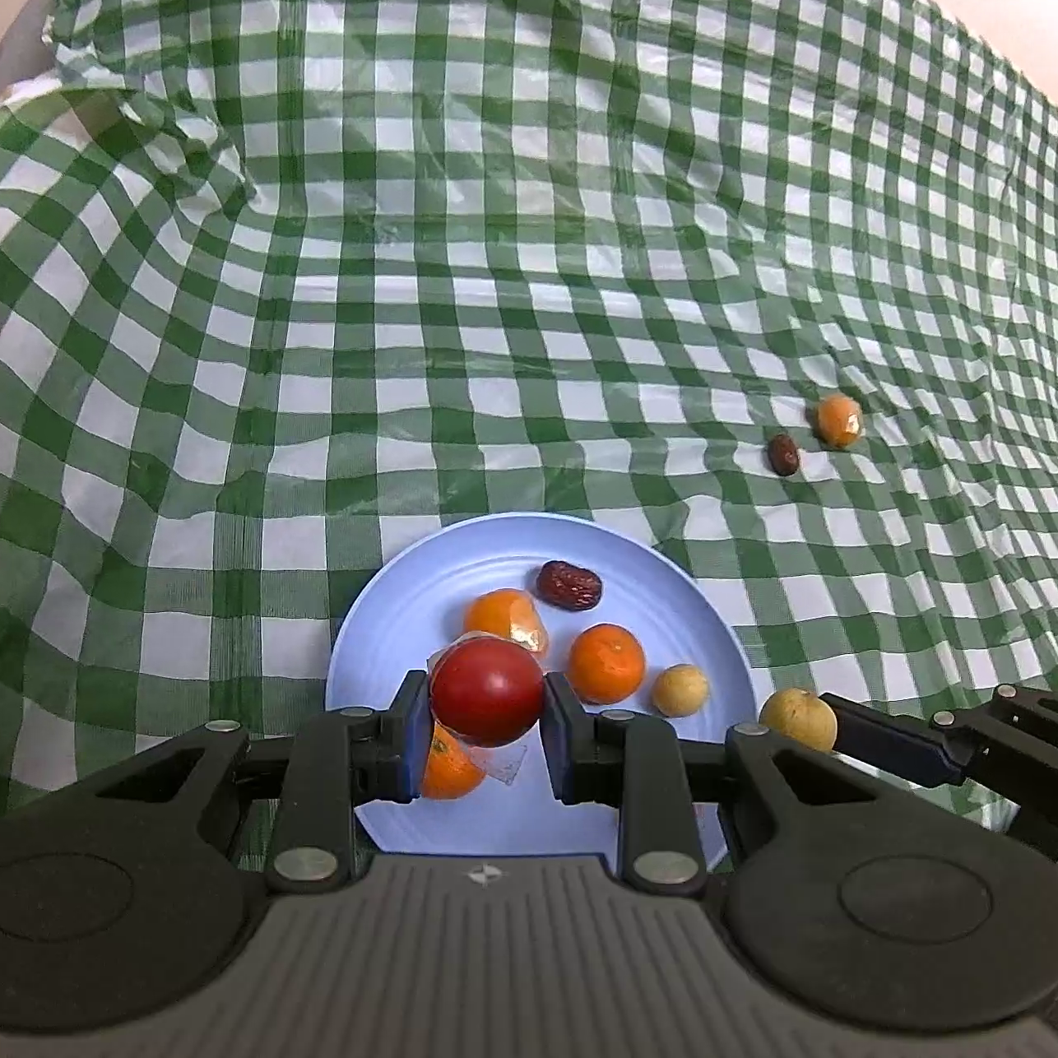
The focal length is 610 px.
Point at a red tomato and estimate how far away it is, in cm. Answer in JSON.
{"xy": [487, 688], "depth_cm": 13.2}
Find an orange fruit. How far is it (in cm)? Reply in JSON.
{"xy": [605, 662], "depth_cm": 26.7}
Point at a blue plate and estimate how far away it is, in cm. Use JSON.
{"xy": [409, 610], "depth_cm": 28.2}
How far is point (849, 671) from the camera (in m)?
0.31
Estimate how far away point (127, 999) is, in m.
0.03
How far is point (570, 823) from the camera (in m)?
0.24
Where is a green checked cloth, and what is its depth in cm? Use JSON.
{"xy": [331, 276], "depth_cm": 44.1}
